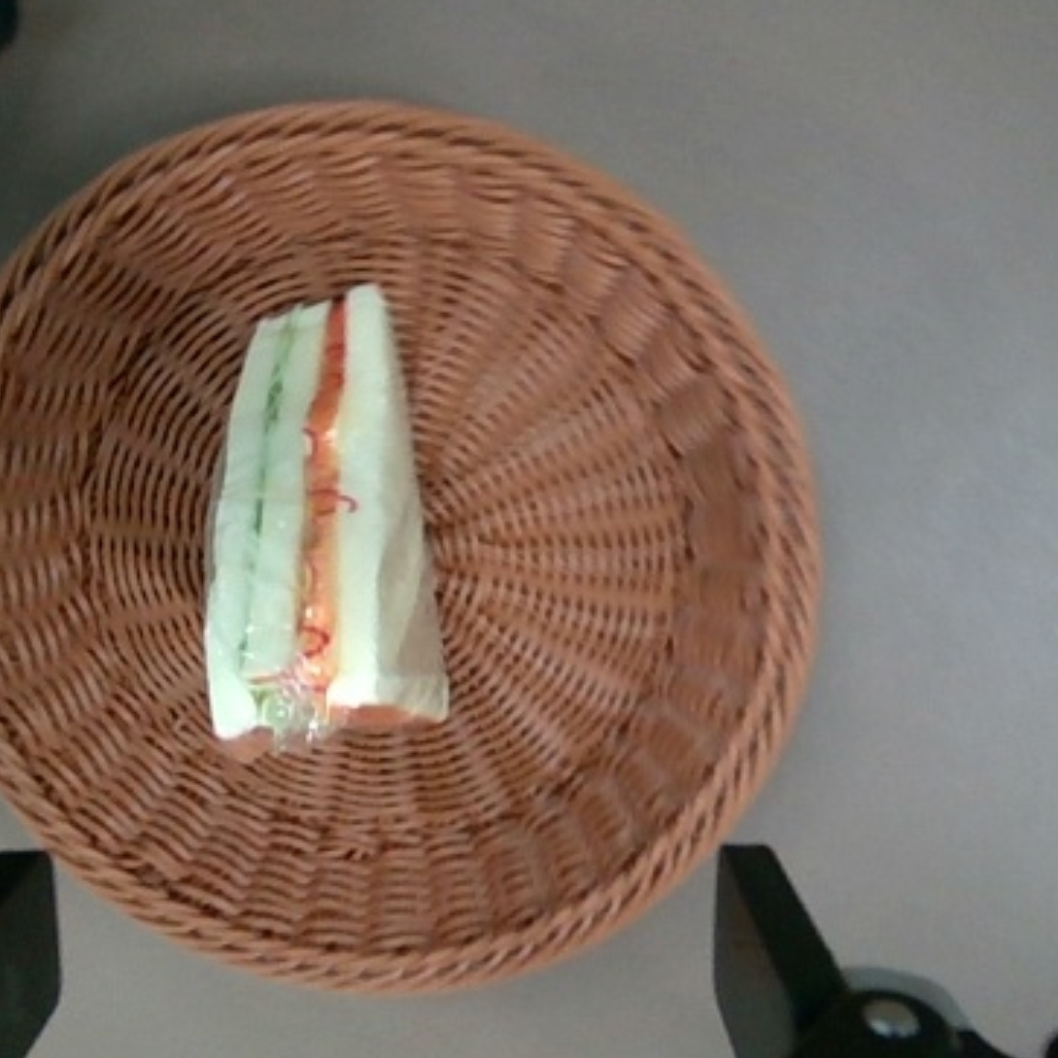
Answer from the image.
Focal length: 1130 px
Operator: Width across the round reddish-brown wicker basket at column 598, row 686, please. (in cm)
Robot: About 29.3 cm.
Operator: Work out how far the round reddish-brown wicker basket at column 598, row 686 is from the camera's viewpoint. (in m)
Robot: The depth is 0.407 m.
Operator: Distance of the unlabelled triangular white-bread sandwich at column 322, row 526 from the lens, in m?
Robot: Around 0.326 m.
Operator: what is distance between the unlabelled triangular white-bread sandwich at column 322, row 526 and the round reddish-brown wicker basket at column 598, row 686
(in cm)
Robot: I get 13.2 cm.
